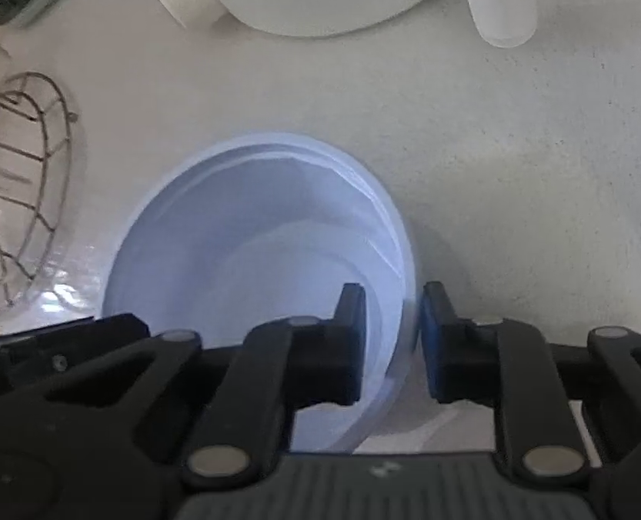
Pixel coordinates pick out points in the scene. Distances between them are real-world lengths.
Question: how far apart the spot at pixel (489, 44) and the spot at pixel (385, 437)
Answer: 0.167 m

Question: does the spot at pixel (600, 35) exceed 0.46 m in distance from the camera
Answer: no

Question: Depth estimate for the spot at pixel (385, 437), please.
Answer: 0.211 m

